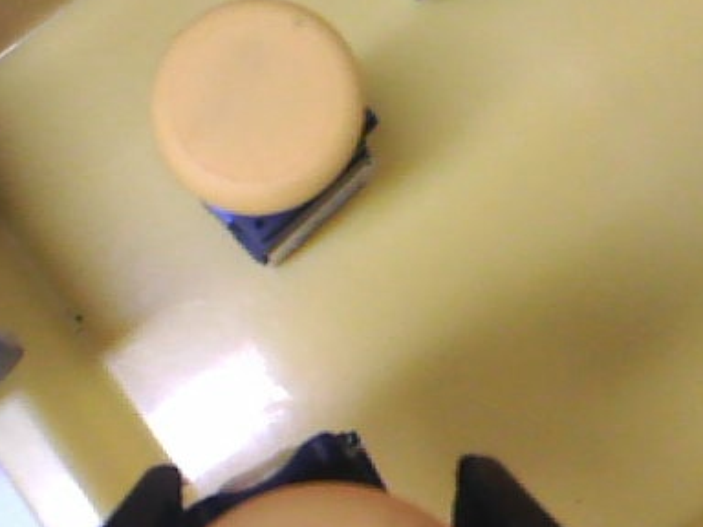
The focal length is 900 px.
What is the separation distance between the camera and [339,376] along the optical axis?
229 mm

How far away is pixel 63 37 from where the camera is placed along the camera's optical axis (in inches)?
9.43

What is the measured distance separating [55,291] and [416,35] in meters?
0.12

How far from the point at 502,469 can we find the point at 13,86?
182 mm

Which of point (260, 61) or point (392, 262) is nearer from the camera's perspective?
point (260, 61)

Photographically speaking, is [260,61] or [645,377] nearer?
[260,61]

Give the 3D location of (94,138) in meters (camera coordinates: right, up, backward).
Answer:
(-0.068, 0.033, -0.236)

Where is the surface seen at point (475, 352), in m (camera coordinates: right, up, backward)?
(0.031, -0.023, -0.230)

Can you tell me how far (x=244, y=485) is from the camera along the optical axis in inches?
4.49

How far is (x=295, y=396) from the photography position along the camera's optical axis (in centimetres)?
22.9

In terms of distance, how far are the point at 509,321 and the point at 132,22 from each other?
0.414 feet

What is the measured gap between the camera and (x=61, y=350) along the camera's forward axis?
22.1 centimetres

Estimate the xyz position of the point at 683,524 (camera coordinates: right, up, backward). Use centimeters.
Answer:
(8.1, -6.4, -22.5)

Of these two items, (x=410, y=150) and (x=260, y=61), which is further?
(x=410, y=150)

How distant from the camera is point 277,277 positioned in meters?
0.23

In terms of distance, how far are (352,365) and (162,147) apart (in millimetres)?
92

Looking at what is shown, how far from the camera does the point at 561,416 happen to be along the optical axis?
0.23 metres

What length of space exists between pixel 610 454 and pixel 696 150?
80mm

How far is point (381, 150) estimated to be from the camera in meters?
0.24

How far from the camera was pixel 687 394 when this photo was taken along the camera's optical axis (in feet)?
0.75

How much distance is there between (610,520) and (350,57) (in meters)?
0.14
